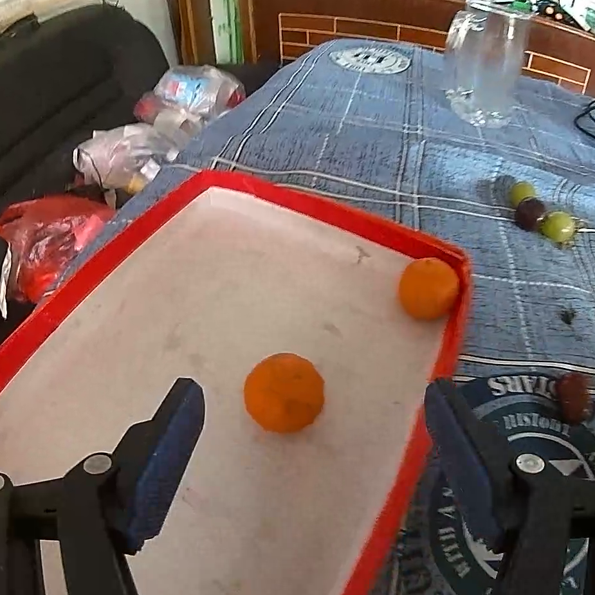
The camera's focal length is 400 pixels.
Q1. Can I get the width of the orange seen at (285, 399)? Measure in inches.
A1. Approximately 1.4 inches.

